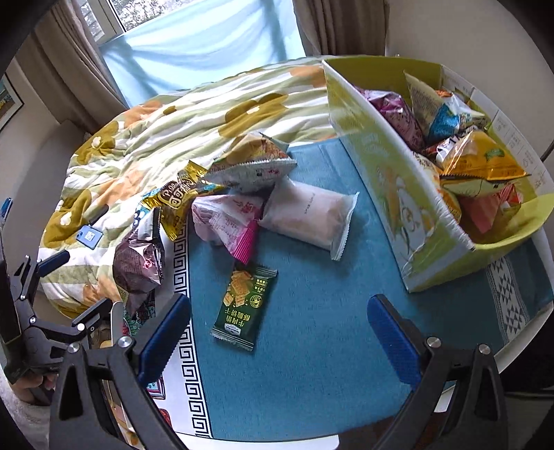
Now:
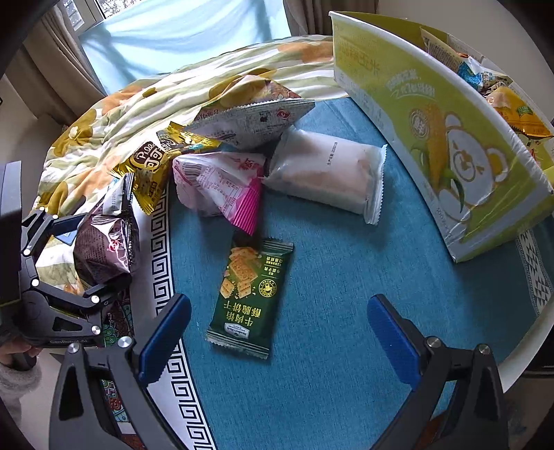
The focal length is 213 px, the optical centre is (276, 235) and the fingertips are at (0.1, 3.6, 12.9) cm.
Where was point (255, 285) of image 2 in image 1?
[248, 298]
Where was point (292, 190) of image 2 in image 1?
[279, 231]
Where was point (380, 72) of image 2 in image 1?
[357, 127]
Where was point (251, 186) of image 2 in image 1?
[249, 226]
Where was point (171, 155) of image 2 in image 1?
[190, 195]
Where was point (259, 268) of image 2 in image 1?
[251, 286]
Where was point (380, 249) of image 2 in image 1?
[344, 278]
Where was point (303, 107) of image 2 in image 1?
[288, 166]
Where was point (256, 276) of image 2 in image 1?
[248, 292]
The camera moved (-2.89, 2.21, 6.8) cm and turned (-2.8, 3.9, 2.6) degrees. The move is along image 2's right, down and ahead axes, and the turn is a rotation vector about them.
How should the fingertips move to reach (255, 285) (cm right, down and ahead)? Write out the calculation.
In image 1: (248, 298)
Lens distortion: too large to triangulate
Depth: about 16.5 cm
Right of the camera = (x - centre x) * depth / focal length = (255 - 276) * 16.5 / 213 = -1.6 cm
Down from the camera = (y - centre y) * depth / focal length = (285 - 235) * 16.5 / 213 = 3.9 cm
Offset = (right, down, depth) - fingertips = (-1.6, 3.9, 16.5) - (0.1, 3.6, 12.9) = (-1.7, 0.3, 3.6) cm
Between the fingers? no
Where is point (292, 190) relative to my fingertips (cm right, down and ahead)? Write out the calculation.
In image 1: (279, 231)
Lens distortion: small
Corrected for the turn = (279, 231) rotated by (2.8, -3.9, -2.6) degrees = (264, 221)
Shift in y = 221 - 190 = 31 px
Pixels from centre = 221 - 235 = -14 px
Depth = (focal length * move down - pixels from centre * move ahead) / shift = (213 * 2.21 - (-14) * 6.8) / 31 = (470.73 - (-95.2)) / 31 = 565.93 / 31 = 18.3 cm
Right of the camera = (x - centre x) * depth / focal length = (292 - 276) * 18.3 / 213 = 1.4 cm
Down from the camera = (y - centre y) * depth / focal length = (190 - 235) * 18.3 / 213 = -3.9 cm
Offset = (right, down, depth) - fingertips = (1.4, -3.9, 18.3) - (0.1, 3.6, 12.9) = (1.3, -7.5, 5.4) cm
Between the fingers? no
